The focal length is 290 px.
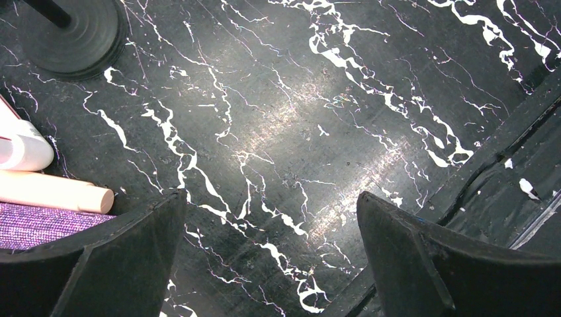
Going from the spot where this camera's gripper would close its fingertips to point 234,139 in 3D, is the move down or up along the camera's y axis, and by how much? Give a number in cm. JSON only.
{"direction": "up", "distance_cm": 4.1}

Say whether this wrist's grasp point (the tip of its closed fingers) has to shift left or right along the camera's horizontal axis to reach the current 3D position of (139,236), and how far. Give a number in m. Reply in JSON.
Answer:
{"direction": "left", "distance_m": 0.045}

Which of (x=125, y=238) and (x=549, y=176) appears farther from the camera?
(x=549, y=176)

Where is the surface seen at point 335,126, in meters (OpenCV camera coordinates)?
(0.065, -0.037, 0.308)

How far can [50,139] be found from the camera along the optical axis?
30.1cm

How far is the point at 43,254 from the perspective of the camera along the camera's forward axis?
0.065 metres

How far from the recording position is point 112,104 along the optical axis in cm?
30.6

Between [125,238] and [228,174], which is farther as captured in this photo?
[228,174]

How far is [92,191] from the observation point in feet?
0.901

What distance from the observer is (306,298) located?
0.952 ft

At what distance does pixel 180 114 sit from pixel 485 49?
0.349m

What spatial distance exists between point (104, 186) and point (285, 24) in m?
0.263

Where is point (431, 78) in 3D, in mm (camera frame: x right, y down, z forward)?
(173, -92, 315)

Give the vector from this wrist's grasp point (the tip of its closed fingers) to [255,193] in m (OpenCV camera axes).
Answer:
(-0.018, 0.016, 0.150)

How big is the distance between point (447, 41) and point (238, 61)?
237 mm

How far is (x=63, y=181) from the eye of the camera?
10.83 inches

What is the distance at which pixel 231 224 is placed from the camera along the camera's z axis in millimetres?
296

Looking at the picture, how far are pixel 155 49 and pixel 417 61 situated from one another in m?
0.292

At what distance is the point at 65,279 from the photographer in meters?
0.064

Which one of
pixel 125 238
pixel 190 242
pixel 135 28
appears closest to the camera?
pixel 125 238

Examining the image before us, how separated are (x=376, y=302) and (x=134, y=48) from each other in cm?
37.5

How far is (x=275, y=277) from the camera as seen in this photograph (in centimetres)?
29.2

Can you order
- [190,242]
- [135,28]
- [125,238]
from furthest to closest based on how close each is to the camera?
[135,28] > [190,242] > [125,238]

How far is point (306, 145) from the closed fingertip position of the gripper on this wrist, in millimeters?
164

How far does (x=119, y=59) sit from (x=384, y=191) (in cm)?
32.1

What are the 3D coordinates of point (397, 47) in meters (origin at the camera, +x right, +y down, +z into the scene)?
(0.138, -0.128, 0.318)
